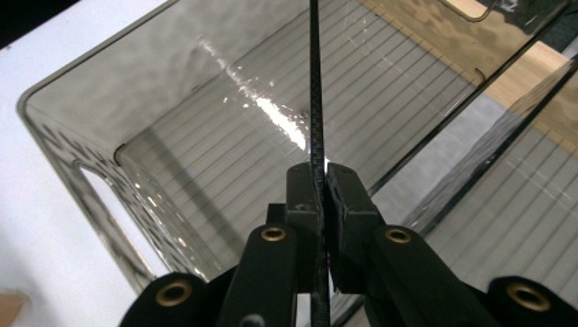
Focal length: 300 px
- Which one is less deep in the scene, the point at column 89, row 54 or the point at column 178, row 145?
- the point at column 89, row 54
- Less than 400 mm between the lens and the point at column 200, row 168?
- yes
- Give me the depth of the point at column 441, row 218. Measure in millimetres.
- about 123 mm
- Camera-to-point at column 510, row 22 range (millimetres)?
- about 190 mm
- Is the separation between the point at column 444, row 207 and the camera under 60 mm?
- no
